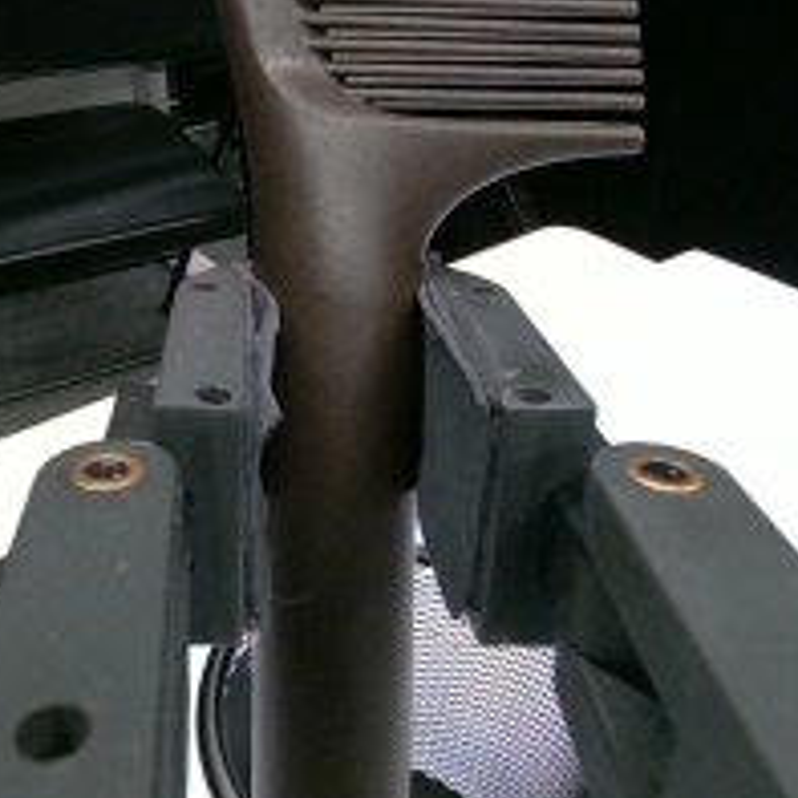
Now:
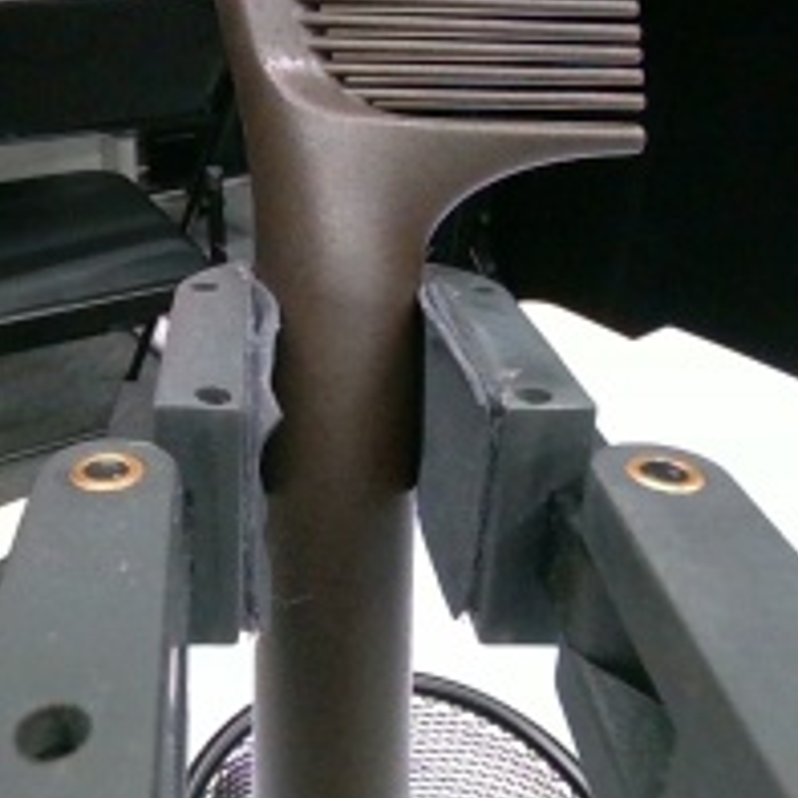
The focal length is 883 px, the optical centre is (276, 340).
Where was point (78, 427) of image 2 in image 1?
[114, 358]
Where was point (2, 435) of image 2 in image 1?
[41, 367]
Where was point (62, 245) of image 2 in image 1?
[97, 178]
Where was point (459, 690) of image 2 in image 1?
hidden
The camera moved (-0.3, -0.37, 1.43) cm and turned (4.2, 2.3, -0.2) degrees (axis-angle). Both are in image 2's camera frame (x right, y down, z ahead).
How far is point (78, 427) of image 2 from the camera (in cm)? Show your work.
Match in image 1: (114, 358)
Lens distortion: small
Corrected for the turn = (114, 358) rotated by (-4.2, -2.3, 0.2) degrees = (76, 423)
Shift in y = 423 - 427 = -4 px, too small to triangulate
Depth by eye: about 149.1 cm
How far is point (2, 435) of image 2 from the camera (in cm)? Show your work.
Match in image 1: (41, 367)
Lens distortion: small
Corrected for the turn = (41, 367) rotated by (-4.2, -2.3, 0.2) degrees = (1, 432)
Shift in y = 432 - 435 = -3 px, too small to triangulate
Depth by eye: about 146.6 cm
